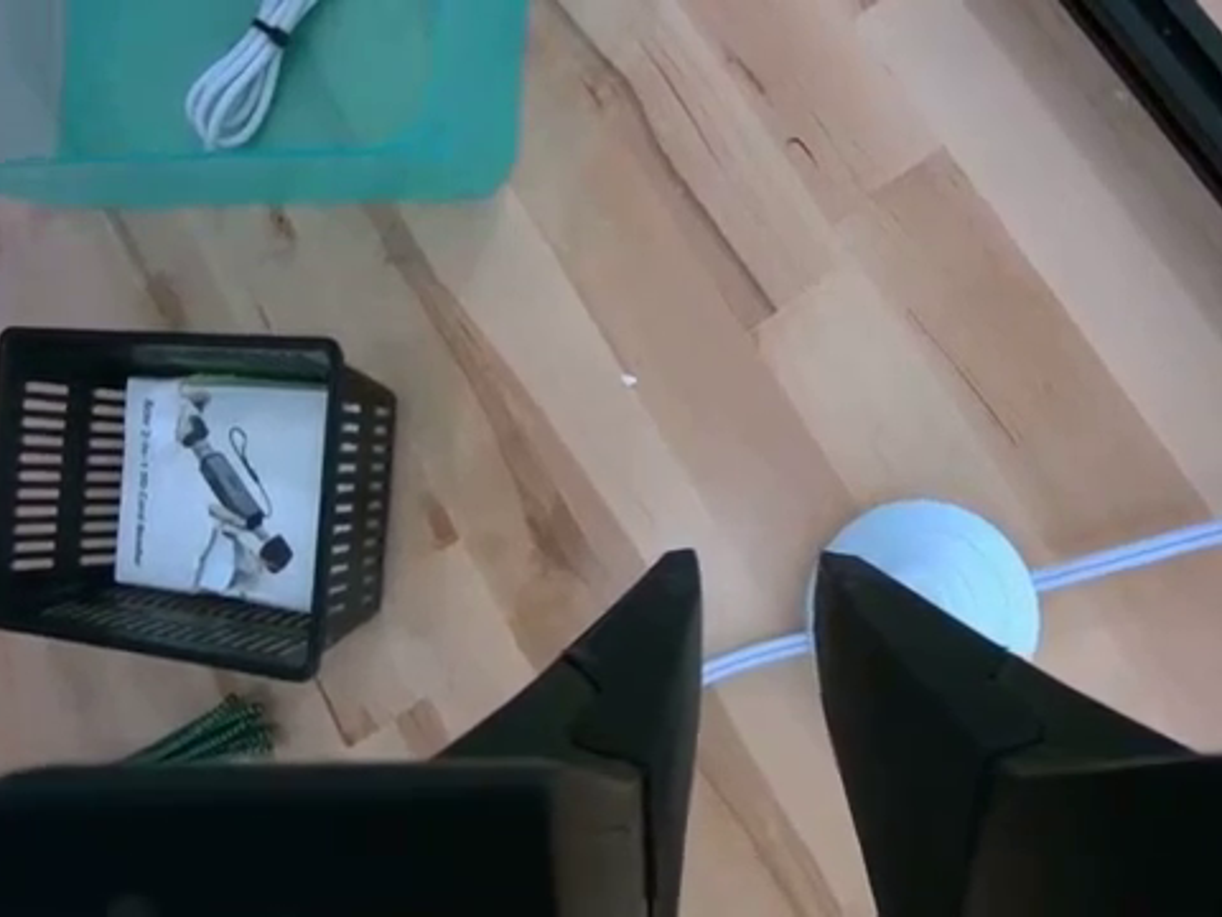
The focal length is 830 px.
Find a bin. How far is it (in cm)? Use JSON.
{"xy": [49, 594], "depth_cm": 31.9}
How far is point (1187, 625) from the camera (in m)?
0.245
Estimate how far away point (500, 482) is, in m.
0.309
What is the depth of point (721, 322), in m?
0.287
